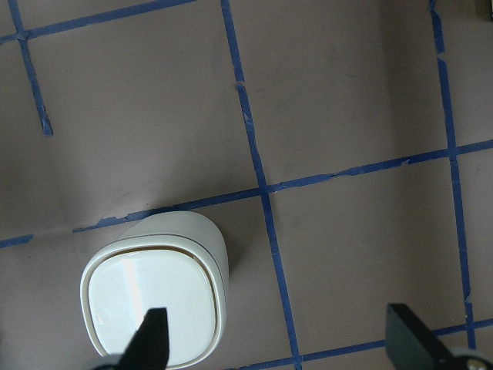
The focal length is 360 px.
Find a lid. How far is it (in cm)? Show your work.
Pixel: (132, 283)
Opposite edges: (90, 313), (214, 303)
Size in the image = √((214 - 90)² + (313 - 303)²) = 124 px
Actual size ≈ 11.5 cm
Distance = focal length · actual size / size in the image = 360 · 11.5 / 124 = 33.4 cm
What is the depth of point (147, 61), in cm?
42.3
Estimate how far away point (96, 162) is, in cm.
44.3
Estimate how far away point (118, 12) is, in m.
0.414
